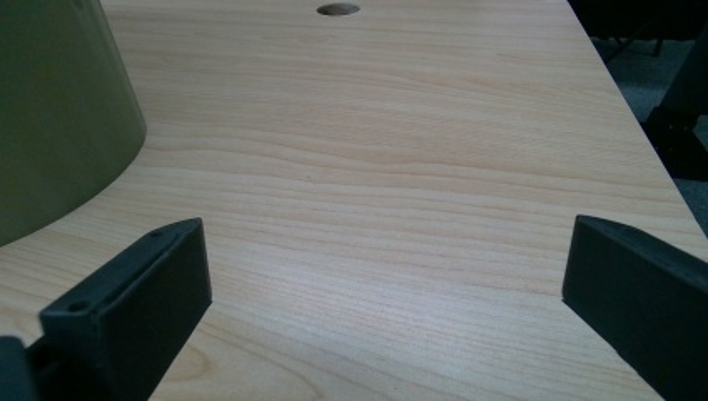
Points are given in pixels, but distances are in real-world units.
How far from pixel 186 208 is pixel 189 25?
11.70 inches

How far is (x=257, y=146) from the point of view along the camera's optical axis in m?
0.218

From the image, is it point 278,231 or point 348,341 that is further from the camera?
point 278,231

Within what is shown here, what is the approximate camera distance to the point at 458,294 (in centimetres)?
14.0

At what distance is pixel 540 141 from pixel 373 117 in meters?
0.102

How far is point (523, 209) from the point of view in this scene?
0.172 metres

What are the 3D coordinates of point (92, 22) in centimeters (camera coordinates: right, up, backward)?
(-12.8, 8.7, -17.7)

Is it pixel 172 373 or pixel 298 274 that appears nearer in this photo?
pixel 172 373

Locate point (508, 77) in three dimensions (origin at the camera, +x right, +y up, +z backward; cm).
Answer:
(11.7, 9.3, -27.4)

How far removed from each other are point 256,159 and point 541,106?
18.8cm

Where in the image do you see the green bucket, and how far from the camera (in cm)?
(57, 117), 16.4 cm

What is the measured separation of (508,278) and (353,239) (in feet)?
0.216

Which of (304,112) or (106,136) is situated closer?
(106,136)

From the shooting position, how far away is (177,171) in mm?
203

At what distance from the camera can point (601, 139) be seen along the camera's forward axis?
0.694ft

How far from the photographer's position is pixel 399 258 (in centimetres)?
15.4

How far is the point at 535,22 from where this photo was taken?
0.360 m

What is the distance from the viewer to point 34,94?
15.3 centimetres
